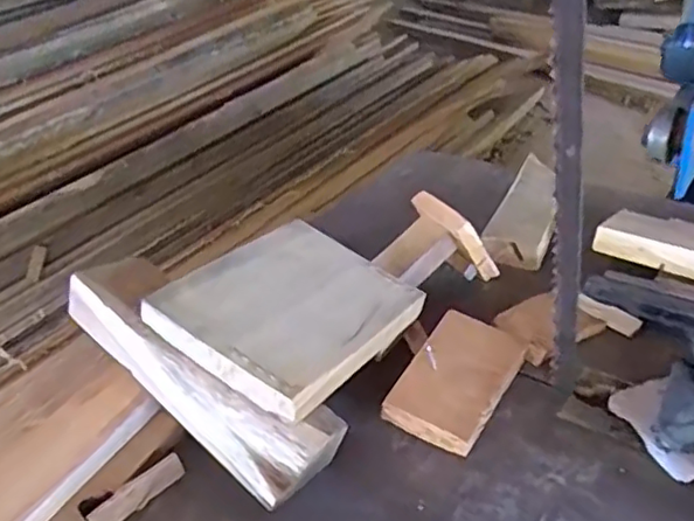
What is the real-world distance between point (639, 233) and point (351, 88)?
1.577m

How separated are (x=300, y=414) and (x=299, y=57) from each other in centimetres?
157.6

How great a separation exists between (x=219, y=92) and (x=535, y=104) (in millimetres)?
1477

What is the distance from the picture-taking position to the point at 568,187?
1.341ft

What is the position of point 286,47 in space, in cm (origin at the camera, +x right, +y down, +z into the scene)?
(-16.1, -57.2, 182.6)

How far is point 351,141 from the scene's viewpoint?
2001 millimetres

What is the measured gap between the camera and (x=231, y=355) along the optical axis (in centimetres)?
45.6

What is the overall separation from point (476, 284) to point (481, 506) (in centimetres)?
24.2

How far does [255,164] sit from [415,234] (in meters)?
1.204

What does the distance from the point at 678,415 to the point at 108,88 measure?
1.468 metres

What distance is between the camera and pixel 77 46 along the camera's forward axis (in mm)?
1561

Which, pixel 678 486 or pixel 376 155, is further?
pixel 376 155

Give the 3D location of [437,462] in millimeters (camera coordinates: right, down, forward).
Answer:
(63, 140, 473)

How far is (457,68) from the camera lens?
7.712ft

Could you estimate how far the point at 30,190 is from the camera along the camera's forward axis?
4.741 ft

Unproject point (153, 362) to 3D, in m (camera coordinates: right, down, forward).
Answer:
(-0.137, 0.073, 0.484)

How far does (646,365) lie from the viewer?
0.539 m

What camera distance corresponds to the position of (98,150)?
4.984 feet

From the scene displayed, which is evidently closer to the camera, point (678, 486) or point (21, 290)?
point (678, 486)

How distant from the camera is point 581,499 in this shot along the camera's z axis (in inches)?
17.15

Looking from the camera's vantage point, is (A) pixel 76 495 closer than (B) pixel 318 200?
Yes

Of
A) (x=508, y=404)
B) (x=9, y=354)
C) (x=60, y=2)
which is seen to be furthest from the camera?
(x=60, y=2)

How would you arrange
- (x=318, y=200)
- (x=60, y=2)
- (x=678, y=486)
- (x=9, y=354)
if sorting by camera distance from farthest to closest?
1. (x=318, y=200)
2. (x=60, y=2)
3. (x=9, y=354)
4. (x=678, y=486)
